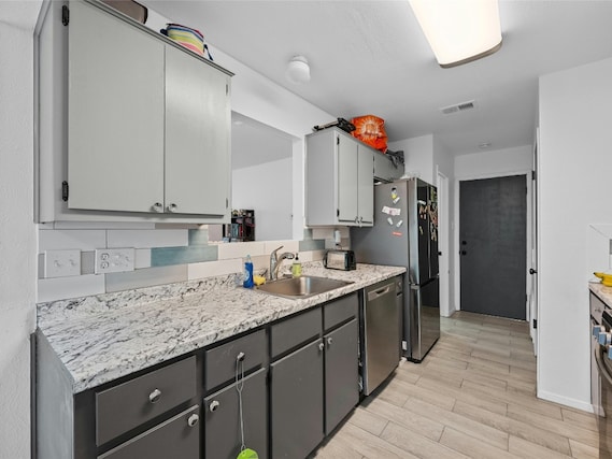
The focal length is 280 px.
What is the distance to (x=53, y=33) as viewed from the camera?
1.00 metres

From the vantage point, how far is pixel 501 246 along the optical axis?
4.27m

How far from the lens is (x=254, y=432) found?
1.23 metres

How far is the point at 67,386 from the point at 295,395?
3.26 ft

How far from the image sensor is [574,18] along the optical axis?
167cm

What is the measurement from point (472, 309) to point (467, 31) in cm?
407

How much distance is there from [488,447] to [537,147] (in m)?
2.38

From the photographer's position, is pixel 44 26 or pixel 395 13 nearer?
pixel 44 26

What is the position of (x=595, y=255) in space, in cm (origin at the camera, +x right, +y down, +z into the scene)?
(207, 18, 207)

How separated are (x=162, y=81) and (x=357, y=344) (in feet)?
6.42

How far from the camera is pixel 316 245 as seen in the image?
9.24 ft

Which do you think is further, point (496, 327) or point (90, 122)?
point (496, 327)

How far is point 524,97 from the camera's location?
103 inches

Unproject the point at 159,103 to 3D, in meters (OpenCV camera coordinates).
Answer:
(-0.66, -0.57, 1.28)

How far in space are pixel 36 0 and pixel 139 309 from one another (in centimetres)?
135

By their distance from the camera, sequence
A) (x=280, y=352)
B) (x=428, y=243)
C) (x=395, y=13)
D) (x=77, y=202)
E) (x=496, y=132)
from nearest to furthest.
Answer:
(x=77, y=202), (x=280, y=352), (x=395, y=13), (x=428, y=243), (x=496, y=132)

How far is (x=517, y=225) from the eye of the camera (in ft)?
13.7

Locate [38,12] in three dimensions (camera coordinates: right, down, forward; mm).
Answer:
(-1080, -876, 1134)

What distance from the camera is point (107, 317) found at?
48.6 inches

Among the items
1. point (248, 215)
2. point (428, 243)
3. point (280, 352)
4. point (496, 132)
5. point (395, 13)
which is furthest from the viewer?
point (248, 215)

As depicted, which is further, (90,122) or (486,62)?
(486,62)

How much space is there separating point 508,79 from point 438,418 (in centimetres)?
264

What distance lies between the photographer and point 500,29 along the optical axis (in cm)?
172
